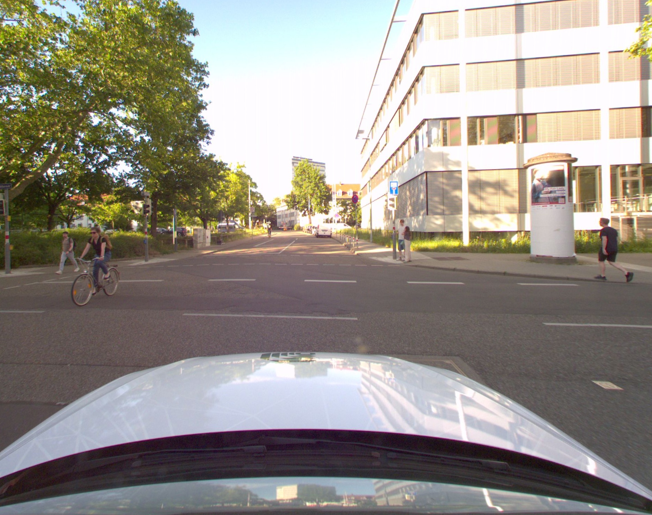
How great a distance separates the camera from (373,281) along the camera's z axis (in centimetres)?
974

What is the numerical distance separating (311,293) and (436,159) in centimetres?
1999

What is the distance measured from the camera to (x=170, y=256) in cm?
1860

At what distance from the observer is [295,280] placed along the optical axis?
9.78 metres

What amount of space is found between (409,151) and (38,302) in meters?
28.0

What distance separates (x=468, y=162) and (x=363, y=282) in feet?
48.3

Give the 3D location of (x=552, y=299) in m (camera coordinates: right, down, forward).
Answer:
(4.50, 0.79, 7.58)

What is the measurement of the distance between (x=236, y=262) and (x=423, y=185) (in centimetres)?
1683

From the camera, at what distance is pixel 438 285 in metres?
9.32

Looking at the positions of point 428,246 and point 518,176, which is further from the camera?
point 518,176

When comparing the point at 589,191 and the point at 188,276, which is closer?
the point at 188,276

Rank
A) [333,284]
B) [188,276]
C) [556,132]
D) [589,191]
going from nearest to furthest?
1. [333,284]
2. [188,276]
3. [556,132]
4. [589,191]

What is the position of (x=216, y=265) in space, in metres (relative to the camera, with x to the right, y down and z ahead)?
(-4.71, 0.33, 13.81)

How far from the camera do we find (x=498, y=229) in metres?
24.9

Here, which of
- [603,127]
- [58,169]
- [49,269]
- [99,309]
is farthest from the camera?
[603,127]

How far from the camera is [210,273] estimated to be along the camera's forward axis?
37.7 ft

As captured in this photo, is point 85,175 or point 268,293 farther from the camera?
point 85,175

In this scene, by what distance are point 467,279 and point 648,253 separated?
11.1 m

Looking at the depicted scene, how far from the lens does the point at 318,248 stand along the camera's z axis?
77.6 ft

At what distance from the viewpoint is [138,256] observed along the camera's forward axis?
17.2 m

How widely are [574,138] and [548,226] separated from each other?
48.7ft

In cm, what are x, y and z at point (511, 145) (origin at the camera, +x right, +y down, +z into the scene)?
(1250, -763, 2431)

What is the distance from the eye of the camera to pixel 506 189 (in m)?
24.8
